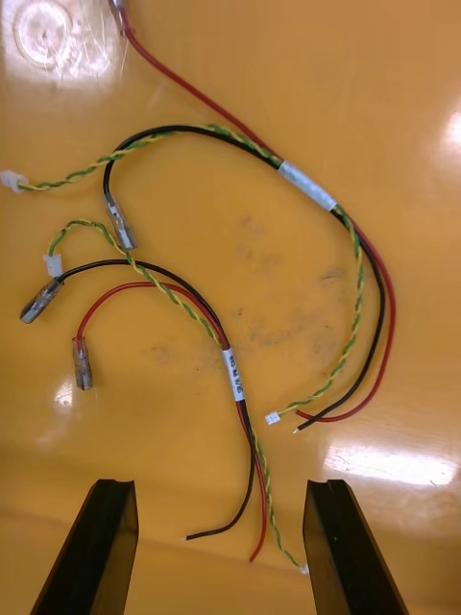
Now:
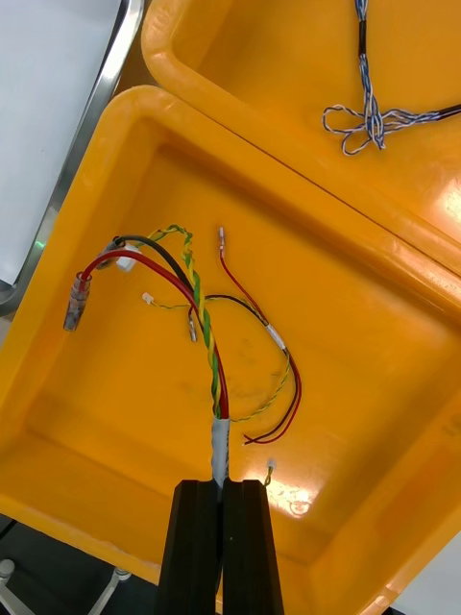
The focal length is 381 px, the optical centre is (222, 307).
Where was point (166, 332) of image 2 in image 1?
[81, 251]
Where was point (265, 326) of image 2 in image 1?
[278, 168]
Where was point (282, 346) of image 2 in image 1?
[329, 203]
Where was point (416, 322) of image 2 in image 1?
out of view
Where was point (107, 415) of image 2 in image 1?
[43, 442]
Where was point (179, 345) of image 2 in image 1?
[116, 272]
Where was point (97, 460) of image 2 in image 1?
[61, 520]
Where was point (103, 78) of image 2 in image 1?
out of view
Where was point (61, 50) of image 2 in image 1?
out of view
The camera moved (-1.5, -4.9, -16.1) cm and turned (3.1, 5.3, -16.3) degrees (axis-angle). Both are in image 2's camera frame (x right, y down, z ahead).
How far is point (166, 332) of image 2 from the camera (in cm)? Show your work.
Same point in image 1: (81, 251)
Lens distortion: small
Corrected for the turn = (81, 251) rotated by (-3.1, -5.3, 16.3) degrees = (61, 227)
Shift in x = 61 - 166 = -105 px
Pixels from centre = 61 - 222 = -161 px
Depth = (focal length · move right - pixels from centre · move ahead) / shift = (381 · (-1.5) - (-161) · (-16.1)) / (-105) = (-571.5 - 2592.1) / (-105) = -3163.6 / (-105) = 30.1 cm
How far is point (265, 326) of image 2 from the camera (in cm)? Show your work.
Same point in image 1: (278, 168)
Lens distortion: small
Corrected for the turn = (278, 168) rotated by (-3.1, -5.3, 16.3) degrees = (275, 208)
Shift in y = 208 - 326 = -118 px
Pixels from centre = 208 - 307 = -99 px
Depth = (focal length · move down - pixels from centre · move ahead) / shift = (381 · (-4.9) - (-99) · (-16.1)) / (-118) = (-1866.9 - 1593.9) / (-118) = -3460.8 / (-118) = 29.3 cm
